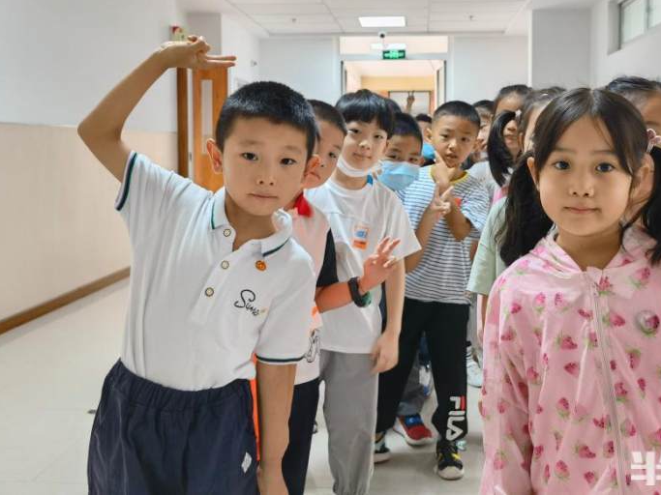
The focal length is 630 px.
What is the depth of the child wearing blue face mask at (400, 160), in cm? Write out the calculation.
Endpoints: (414, 119), (392, 190)
Actual span ≈ 27.9 cm
Span in pixels = √((414 − 392)² + (190 − 119)²) = 74 px
Distance = focal length × actual span / span in pixels = 630 × 27.9 / 74 = 237.5 cm
